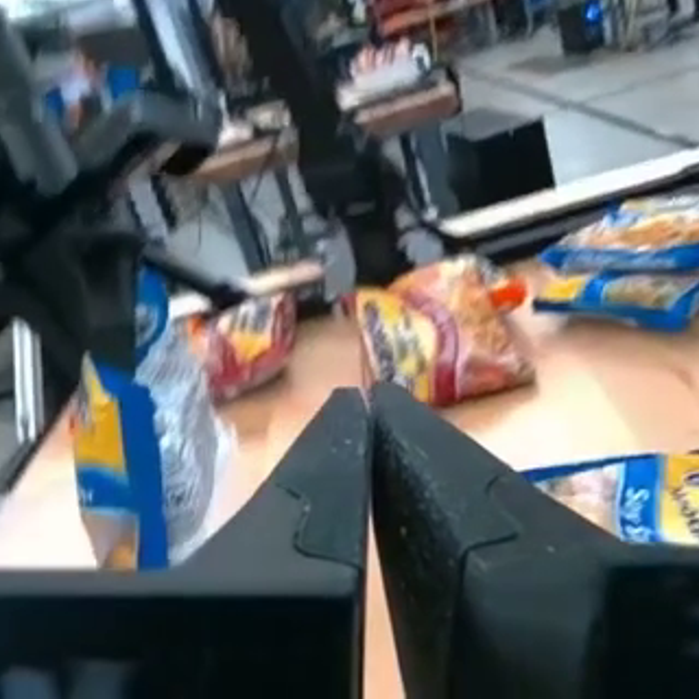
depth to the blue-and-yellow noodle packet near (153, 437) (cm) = 26.7
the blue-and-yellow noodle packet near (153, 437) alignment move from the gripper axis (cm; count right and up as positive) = [-6.1, -8.3]
